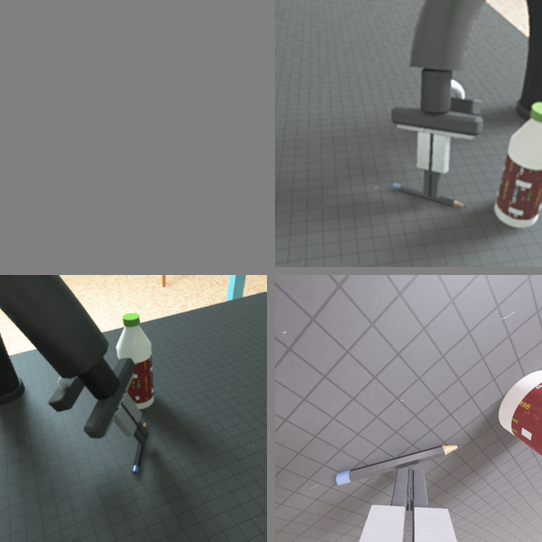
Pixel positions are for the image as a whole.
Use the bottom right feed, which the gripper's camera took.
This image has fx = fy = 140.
Determine whether the pencil at (x=393, y=464) is located at a distance greater than 90 millimeters from the camera.
(1) No
(2) Yes
(2)
For the log: distance between the surface at (x=490, y=441) and the pencil at (x=393, y=464)?
(1) 67 millimeters
(2) 167 millimeters
(3) 106 millimeters
(4) 263 millimeters
(3)
What's the range from the camera to the surface at (x=504, y=456)?
(1) 35 millimeters
(2) 77 millimeters
(3) 167 millimeters
(3)
In this image, is the surface at (x=460, y=479) over 140 millimeters away from the camera?
(1) No
(2) Yes
(2)
